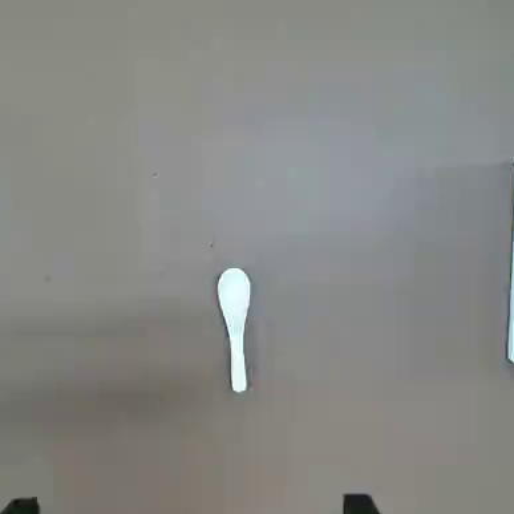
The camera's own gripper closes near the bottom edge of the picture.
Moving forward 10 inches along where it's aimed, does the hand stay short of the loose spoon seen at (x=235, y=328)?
yes
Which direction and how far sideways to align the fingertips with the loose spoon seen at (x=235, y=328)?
right 0.8 inches
